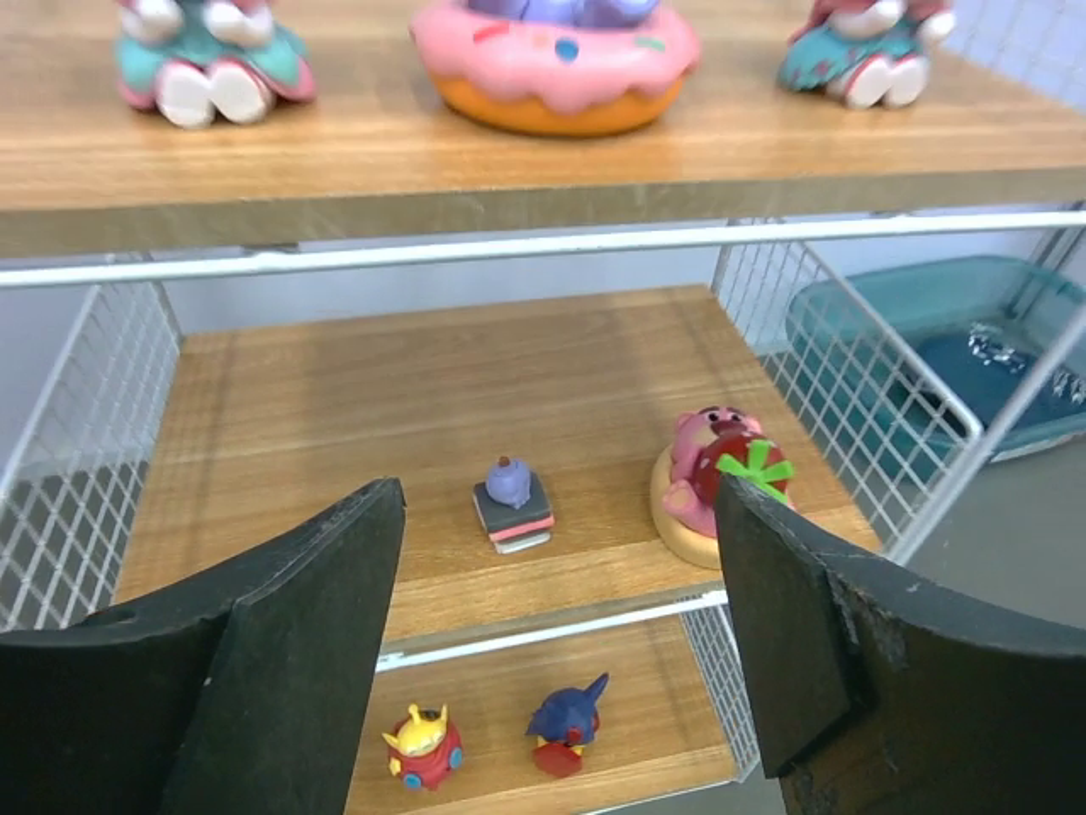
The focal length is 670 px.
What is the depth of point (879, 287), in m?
0.752
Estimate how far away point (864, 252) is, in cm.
73.7
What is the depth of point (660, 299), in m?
0.380
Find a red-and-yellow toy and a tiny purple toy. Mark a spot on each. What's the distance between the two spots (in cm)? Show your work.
Red-and-yellow toy: at (425, 739), depth ≈ 36.7 cm
Tiny purple toy: at (564, 725), depth ≈ 38.6 cm
Offset across the image ≈ 7.8 cm
Depth offset = 38.6 - 36.7 = 1.9 cm
Total distance = sqrt(offset across the image^2 + depth offset^2) = sqrt(7.8^2 + 1.9^2) = 8.0 cm
